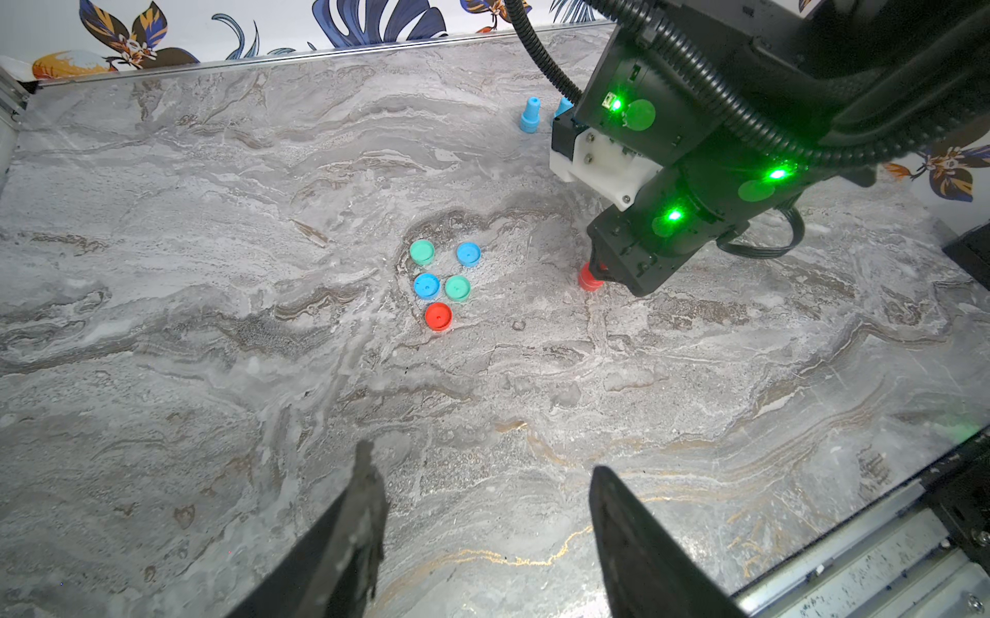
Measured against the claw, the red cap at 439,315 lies left.
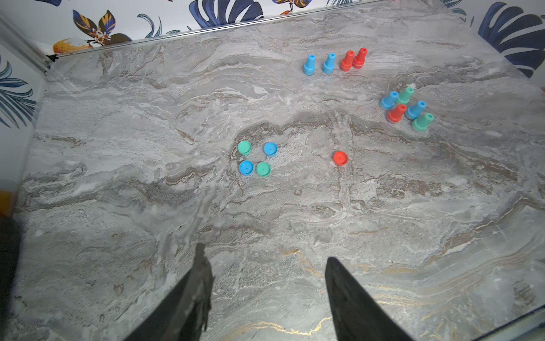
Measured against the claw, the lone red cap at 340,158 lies right.
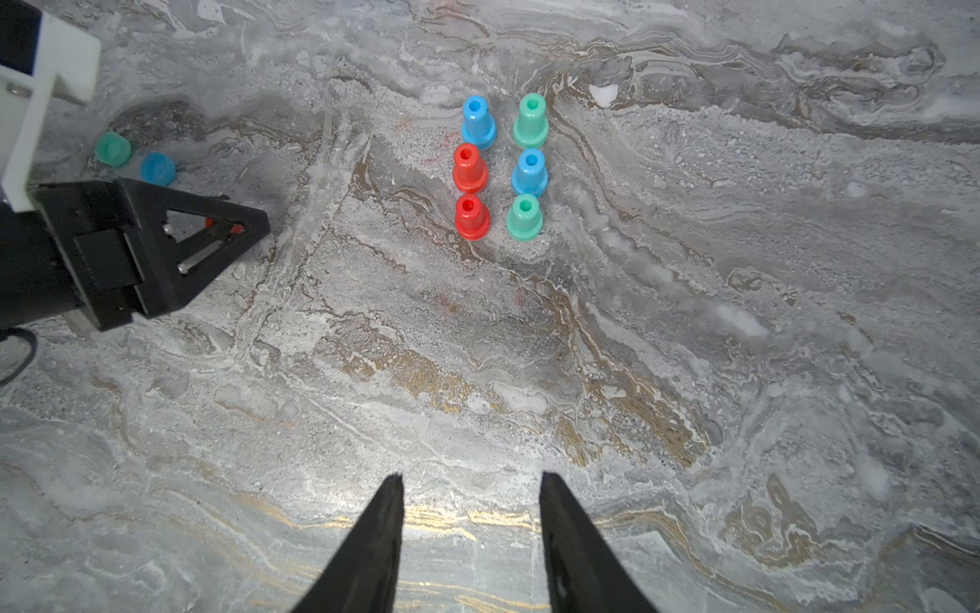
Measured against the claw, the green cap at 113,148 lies left.
